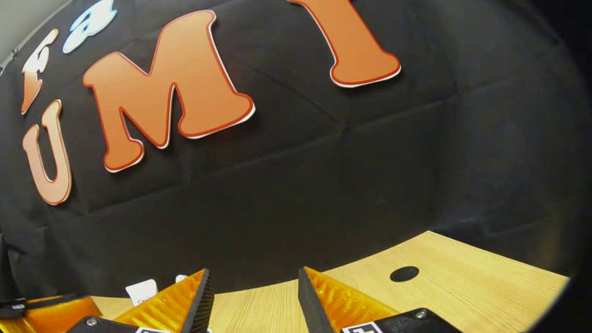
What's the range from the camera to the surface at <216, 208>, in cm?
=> 42.4 centimetres
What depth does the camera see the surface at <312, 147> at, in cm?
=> 42.0 centimetres
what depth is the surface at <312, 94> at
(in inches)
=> 16.0 inches
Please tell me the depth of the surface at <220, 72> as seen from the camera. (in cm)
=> 38.9 centimetres
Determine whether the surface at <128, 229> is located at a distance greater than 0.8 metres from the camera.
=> nope
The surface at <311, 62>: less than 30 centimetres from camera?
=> nope
